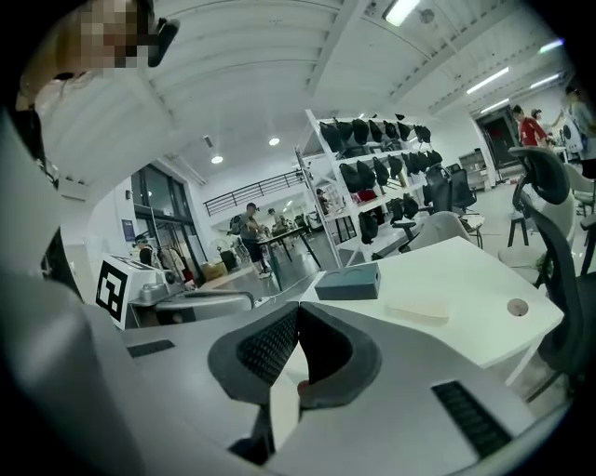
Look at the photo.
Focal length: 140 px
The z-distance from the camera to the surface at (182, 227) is 432.6cm.
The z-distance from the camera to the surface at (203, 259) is 509.7cm.
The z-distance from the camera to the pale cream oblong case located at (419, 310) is 29.5cm.
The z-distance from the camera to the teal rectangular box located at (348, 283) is 49.4cm.
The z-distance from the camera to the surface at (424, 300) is 31.8cm.
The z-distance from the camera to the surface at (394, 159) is 118.3cm.
